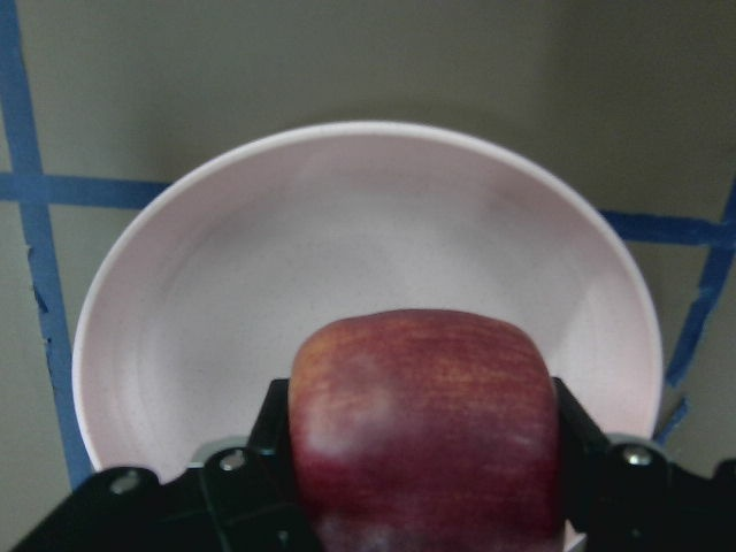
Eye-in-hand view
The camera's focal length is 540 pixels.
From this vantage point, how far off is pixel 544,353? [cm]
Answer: 19.8cm
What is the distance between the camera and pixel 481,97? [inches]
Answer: 6.6in
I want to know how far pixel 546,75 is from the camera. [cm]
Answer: 16.6cm
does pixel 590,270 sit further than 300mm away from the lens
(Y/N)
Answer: N
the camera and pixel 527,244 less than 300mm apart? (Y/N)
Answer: Y
